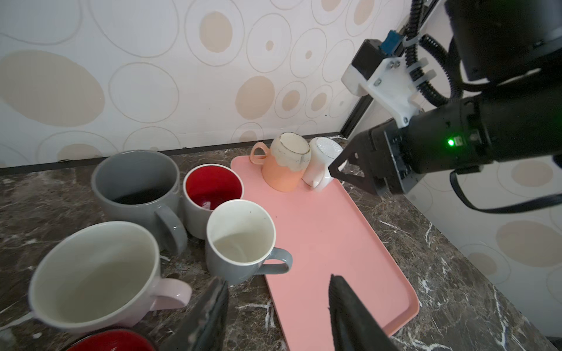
- Is the orange mug at [285, 160] thinner than 54 millimeters across? Format: JSON
- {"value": false}
- Relative to the orange mug at [285, 160], is the pink tray at [330, 239] up or down in the image? Format: JSON
- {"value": "down"}
- From what you can see on screen, is the pink tray at [330, 239] up or down from the white mug at [326, 149]? Format: JSON
- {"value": "down"}
